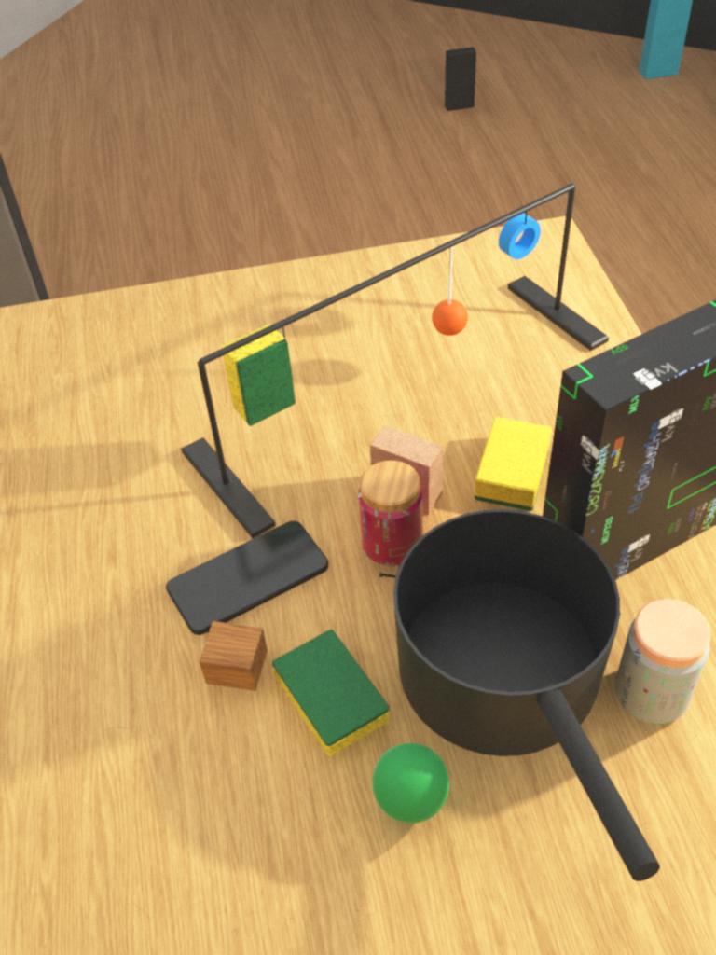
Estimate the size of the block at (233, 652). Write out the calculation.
Physical size ≈ 6.0 cm
Opposite edges: (228, 687), (238, 625)
Size in the image = √((238 - 228)² + (687 - 625)²) = 63 px
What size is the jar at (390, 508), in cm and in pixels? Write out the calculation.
Physical size ≈ 11.3 cm
Opposite edges: (390, 461), (390, 565)
Size in the image = 565 - 461 = 104 px
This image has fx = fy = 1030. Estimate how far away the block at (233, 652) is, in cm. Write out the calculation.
Depth = focal length · physical size / size in the image = 1030 · 6.0 / 63 = 98.1 cm
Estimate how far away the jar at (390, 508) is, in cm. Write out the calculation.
Depth = focal length · physical size / size in the image = 1030 · 11.3 / 104 = 111.9 cm
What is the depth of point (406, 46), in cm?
383.1
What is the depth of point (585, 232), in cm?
301.3
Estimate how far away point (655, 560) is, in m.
1.08
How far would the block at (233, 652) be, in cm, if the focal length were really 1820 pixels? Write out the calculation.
Depth = focal length · physical size / size in the image = 1820 · 6.0 / 63 = 173.3 cm
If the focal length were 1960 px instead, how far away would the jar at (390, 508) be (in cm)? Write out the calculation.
Depth = focal length · physical size / size in the image = 1960 · 11.3 / 104 = 213.0 cm
